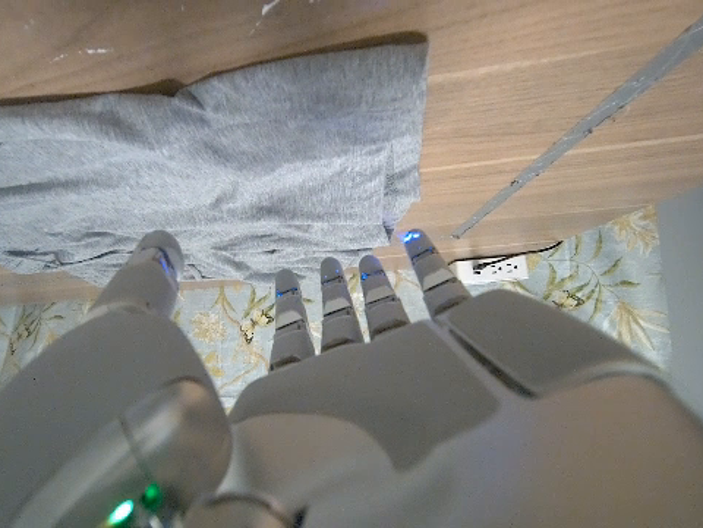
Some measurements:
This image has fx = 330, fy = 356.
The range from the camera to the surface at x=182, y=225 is 304 millimetres.
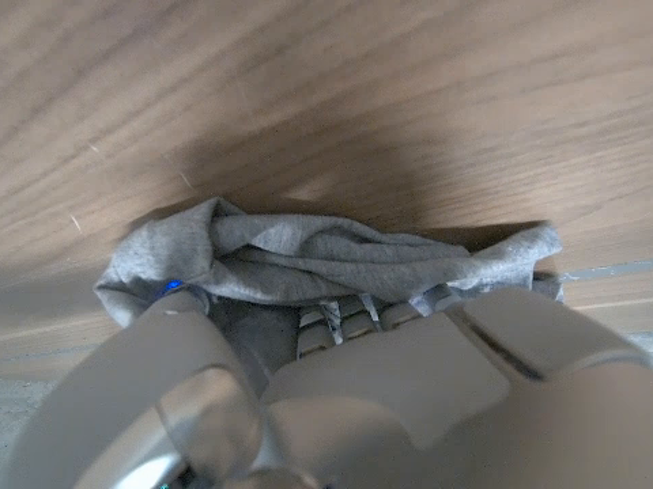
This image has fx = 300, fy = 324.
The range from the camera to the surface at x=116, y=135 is 92 millimetres.
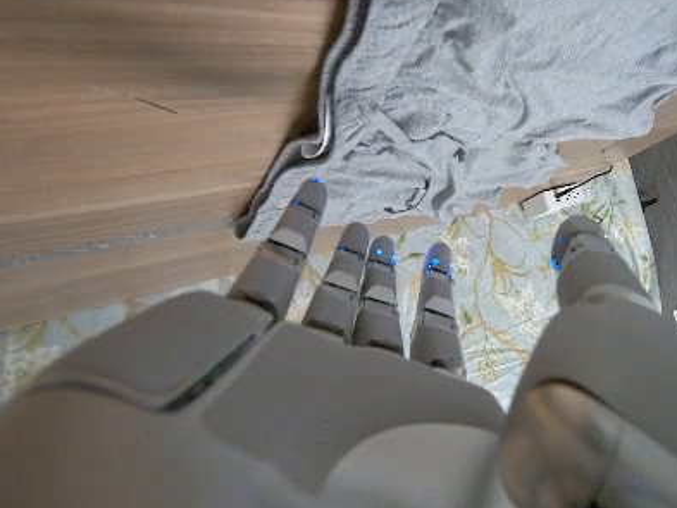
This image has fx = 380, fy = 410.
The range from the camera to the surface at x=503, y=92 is 253 millimetres.
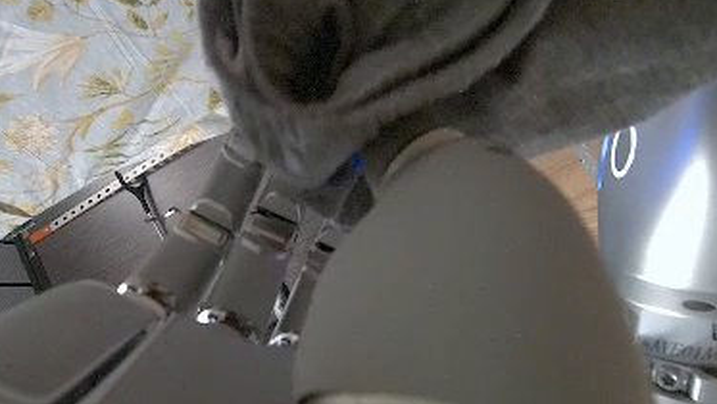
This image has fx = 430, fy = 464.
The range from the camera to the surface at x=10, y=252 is 1724 millimetres.
